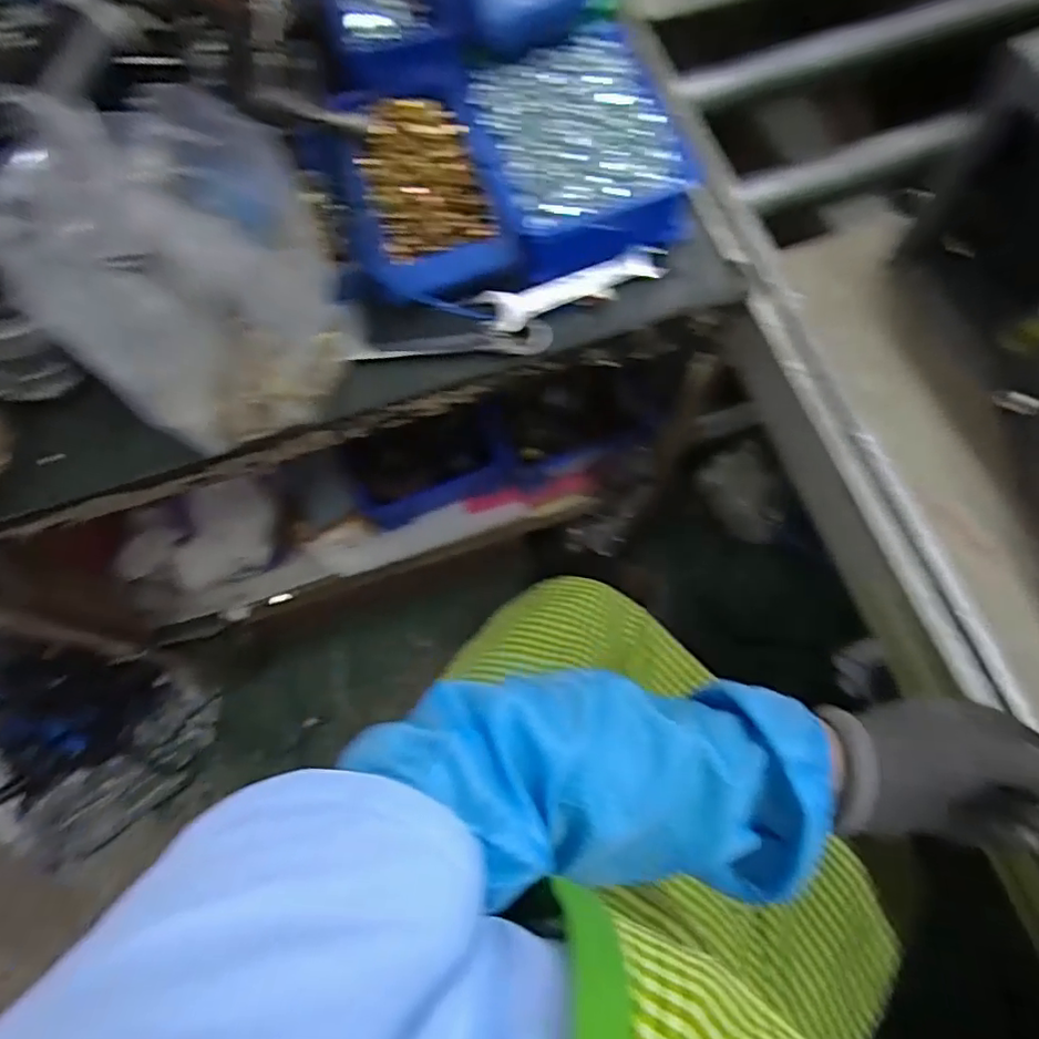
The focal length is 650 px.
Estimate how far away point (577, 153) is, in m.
0.520
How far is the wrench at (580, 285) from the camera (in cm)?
53.8
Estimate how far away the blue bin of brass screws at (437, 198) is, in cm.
53.7
